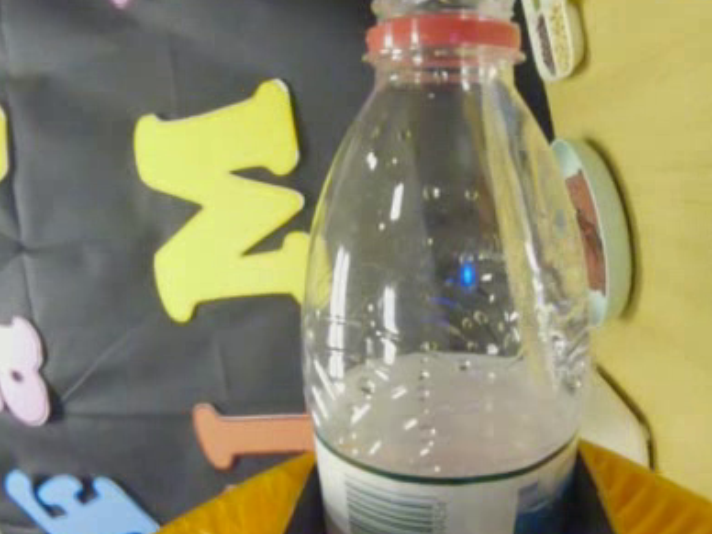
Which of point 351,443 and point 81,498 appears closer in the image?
point 351,443

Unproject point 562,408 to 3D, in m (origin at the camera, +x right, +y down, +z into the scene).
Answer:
(0.038, 0.032, 0.105)

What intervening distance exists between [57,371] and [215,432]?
0.305 m

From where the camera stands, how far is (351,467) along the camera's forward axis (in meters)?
0.109

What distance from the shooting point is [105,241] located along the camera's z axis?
2.861ft

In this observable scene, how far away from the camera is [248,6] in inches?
29.71

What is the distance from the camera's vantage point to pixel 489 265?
99 millimetres

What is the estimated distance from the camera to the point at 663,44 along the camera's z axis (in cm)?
27.8

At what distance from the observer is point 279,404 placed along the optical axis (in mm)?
862

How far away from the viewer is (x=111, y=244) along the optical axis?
2.861 ft

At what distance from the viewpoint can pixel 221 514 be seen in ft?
0.375

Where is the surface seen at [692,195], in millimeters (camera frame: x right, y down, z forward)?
(189, -43, 293)

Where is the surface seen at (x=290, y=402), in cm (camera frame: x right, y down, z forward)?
(-10.1, 23.3, 85.9)

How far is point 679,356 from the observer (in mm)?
363

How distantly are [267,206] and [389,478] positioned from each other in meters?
0.750

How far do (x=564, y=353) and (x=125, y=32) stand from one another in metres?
0.894

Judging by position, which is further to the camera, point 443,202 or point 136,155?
point 136,155

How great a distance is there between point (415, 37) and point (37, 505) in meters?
1.216

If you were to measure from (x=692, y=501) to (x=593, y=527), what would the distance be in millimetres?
22

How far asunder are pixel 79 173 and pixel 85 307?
0.797 ft
